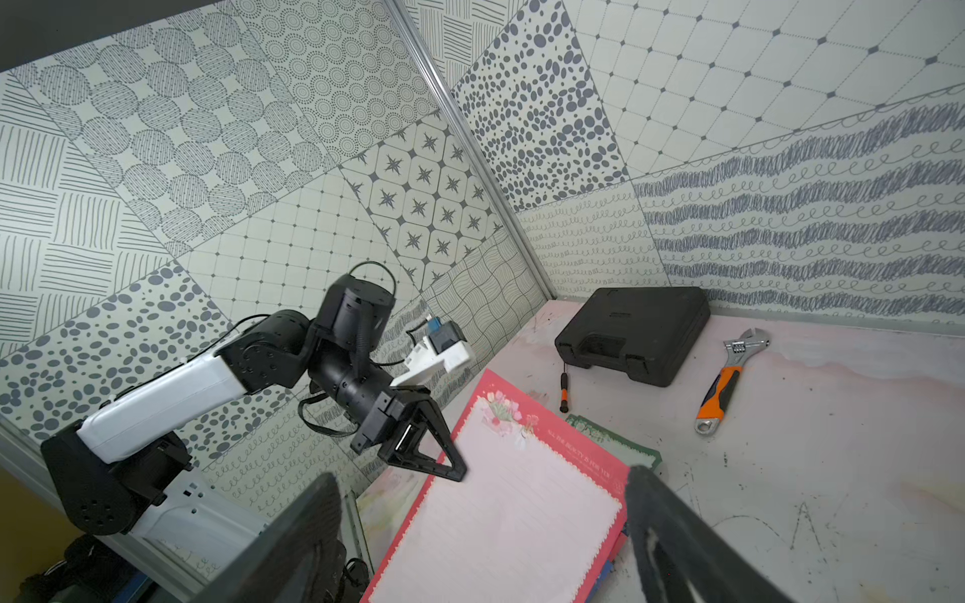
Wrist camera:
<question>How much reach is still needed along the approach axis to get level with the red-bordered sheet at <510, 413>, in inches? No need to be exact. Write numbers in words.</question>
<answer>Eight inches</answer>
